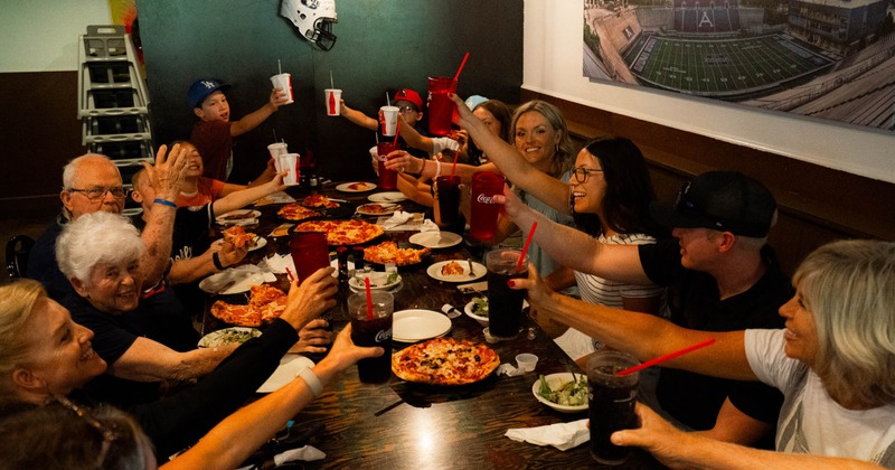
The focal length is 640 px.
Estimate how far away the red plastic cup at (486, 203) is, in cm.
261.1
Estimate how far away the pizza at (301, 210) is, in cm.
398.0
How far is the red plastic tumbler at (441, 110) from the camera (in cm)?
344.9
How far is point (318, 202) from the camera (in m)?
4.242
